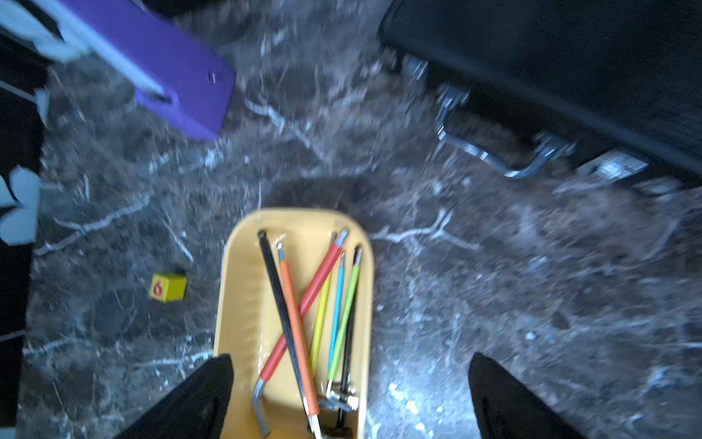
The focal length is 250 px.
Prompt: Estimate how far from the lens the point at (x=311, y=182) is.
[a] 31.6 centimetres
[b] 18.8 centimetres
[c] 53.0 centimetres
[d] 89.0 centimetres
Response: a

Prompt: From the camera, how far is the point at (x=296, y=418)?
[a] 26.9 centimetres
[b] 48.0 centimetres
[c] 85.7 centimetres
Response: a

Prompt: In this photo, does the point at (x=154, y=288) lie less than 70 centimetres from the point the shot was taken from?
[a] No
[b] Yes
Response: b

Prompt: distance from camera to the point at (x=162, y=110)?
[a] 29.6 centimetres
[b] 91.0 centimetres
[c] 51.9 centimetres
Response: a

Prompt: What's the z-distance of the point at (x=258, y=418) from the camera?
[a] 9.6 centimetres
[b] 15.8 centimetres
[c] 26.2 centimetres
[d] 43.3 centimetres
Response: c

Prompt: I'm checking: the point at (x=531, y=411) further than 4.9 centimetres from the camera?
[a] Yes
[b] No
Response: a

